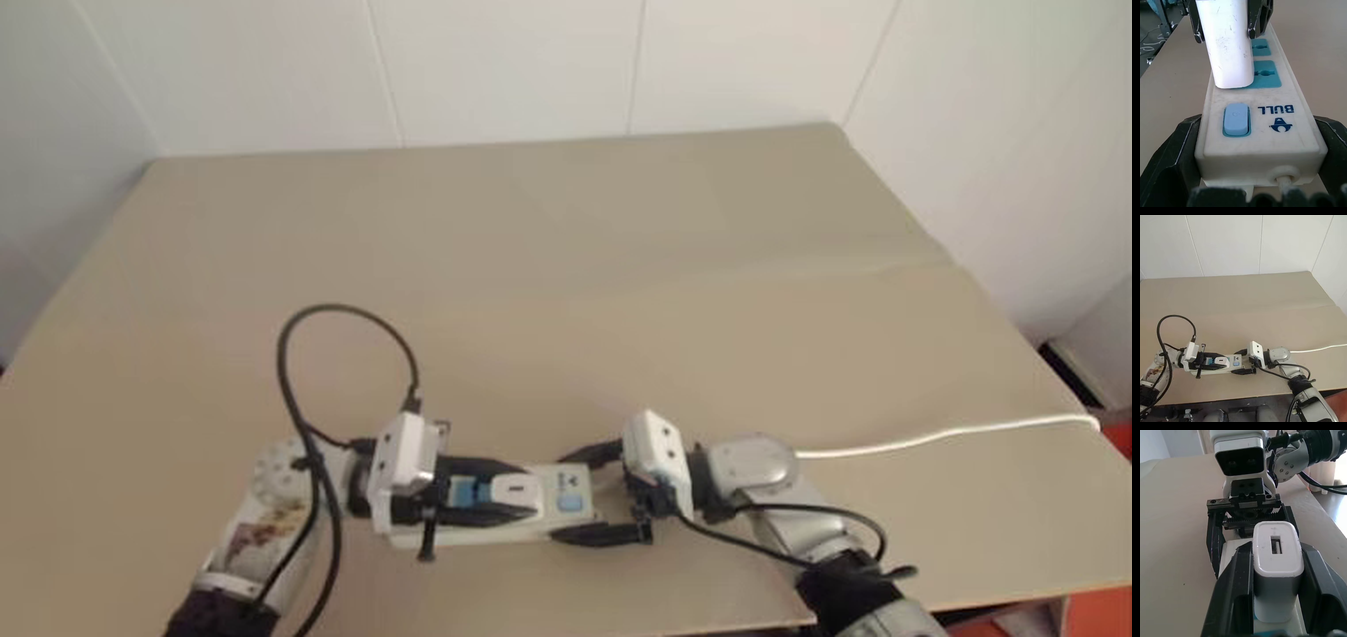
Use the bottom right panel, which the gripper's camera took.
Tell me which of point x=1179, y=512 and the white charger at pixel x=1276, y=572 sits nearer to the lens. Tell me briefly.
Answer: Closer: the white charger at pixel x=1276, y=572
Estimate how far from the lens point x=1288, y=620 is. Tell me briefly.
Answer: I'd estimate 9.3 centimeters.
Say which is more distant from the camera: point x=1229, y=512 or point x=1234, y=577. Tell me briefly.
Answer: Point x=1229, y=512 is further.
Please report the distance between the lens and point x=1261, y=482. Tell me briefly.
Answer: The camera is 17.5 centimeters from point x=1261, y=482.
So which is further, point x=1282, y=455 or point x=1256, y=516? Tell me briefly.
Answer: It's point x=1282, y=455.
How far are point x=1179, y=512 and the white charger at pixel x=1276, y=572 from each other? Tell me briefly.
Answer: roughly 26.5 centimeters
